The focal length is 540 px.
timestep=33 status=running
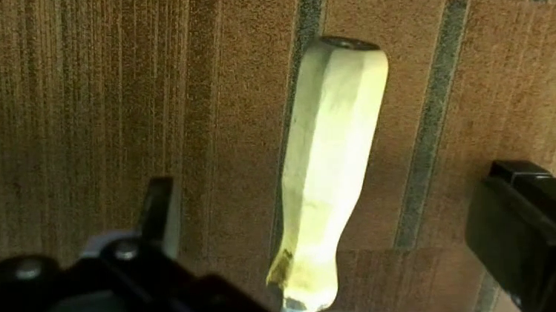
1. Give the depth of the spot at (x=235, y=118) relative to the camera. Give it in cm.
110.5 centimeters
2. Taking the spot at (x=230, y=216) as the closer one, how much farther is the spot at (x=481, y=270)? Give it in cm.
27.3 centimeters
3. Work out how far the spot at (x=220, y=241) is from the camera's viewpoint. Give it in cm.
122.0 centimeters
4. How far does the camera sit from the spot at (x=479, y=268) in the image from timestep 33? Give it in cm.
146.8 centimeters
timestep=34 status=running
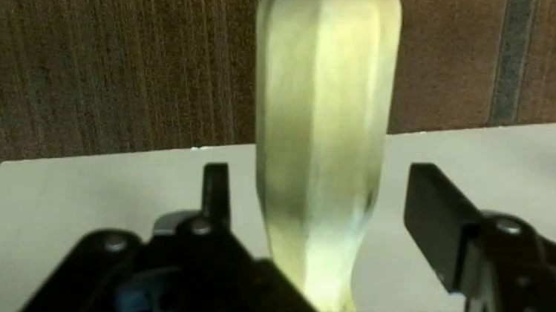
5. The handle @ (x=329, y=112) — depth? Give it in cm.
12.9 centimeters
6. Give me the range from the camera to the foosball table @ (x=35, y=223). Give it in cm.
32.1 centimeters
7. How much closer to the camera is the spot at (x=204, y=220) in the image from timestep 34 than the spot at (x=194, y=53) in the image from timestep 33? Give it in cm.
89.7 centimeters
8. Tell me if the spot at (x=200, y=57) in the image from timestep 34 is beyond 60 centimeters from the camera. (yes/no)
yes
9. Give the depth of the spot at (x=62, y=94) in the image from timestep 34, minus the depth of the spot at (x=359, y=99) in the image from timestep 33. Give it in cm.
73.3 centimeters
